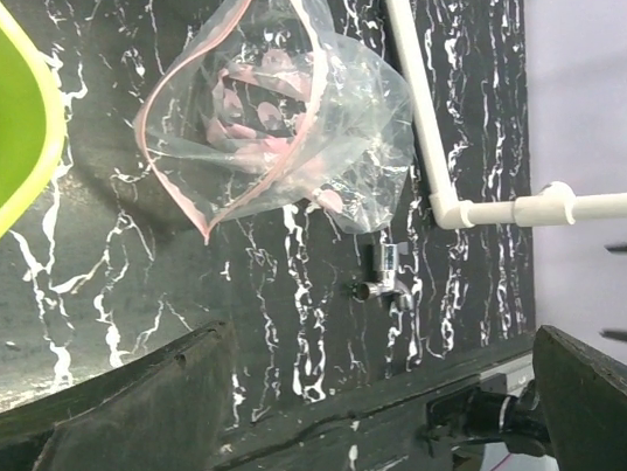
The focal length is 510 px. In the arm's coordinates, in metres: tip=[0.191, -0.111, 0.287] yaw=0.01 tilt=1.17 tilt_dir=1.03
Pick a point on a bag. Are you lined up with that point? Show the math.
Bag: at (272, 123)
Going straight down, the gripper lands at: (52, 302)
Offset right in the image ≈ 0.170 m
Offset up in the image ≈ 0.155 m
Image right, in the arm's axes = (cos(yaw), sin(yaw)) = (cos(0.01), sin(0.01)) = (1.000, 0.010)
Image up, in the arm's axes = (-sin(yaw), cos(yaw)) = (-0.010, 1.000)
Move = offset right × image right + offset up × image up = 0.170 × (1.000, 0.010) + 0.155 × (-0.010, 1.000) = (0.168, 0.157) m
Goal = tip + move = (0.191, -0.111) + (0.168, 0.157) = (0.359, 0.046) m
Length of the move = √(0.168² + 0.157²) = 0.230 m
Lined up (within 0.02 m)? 0.230 ≥ 0.02, so no
